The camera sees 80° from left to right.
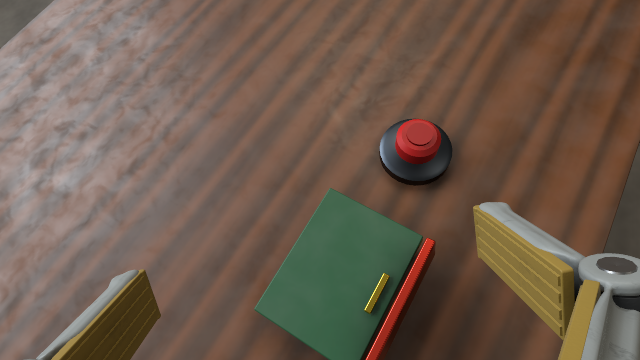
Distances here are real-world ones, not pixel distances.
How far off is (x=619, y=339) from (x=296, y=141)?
48.5 centimetres

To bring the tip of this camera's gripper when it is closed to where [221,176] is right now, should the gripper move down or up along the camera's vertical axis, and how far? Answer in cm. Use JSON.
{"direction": "up", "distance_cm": 4.1}

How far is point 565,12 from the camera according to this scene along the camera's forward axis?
602mm

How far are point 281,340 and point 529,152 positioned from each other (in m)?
0.40

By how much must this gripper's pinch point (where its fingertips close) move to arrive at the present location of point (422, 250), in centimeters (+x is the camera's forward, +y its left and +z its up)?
(20.9, -10.5, -3.4)

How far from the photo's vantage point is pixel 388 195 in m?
0.50

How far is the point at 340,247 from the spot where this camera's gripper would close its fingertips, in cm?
25.5

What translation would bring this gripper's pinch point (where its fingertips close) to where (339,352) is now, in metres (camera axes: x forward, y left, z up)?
(0.208, -0.023, -0.135)

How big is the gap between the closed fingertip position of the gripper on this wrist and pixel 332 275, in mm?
248

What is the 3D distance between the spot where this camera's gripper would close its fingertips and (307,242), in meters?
0.26

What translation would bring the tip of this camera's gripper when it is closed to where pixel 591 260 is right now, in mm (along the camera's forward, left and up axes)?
(-62, -80, 14)

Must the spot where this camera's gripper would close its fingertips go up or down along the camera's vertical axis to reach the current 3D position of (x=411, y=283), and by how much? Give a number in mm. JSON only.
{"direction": "down", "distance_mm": 63}

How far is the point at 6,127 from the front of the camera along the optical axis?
617 mm

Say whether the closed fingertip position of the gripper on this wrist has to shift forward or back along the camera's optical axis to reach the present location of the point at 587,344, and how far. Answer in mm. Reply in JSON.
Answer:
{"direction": "back", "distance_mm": 88}

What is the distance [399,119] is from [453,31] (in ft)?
0.62

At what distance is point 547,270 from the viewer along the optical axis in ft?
0.37

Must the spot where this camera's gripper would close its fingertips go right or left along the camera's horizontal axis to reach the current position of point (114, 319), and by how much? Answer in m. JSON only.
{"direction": "left", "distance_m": 0.072}

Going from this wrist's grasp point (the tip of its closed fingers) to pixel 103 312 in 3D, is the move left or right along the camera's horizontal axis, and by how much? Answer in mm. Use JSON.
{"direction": "left", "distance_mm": 74}

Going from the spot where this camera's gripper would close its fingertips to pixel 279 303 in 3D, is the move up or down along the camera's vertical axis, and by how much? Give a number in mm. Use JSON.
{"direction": "down", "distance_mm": 94}

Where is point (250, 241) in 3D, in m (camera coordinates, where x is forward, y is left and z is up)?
(0.497, 0.091, -0.080)
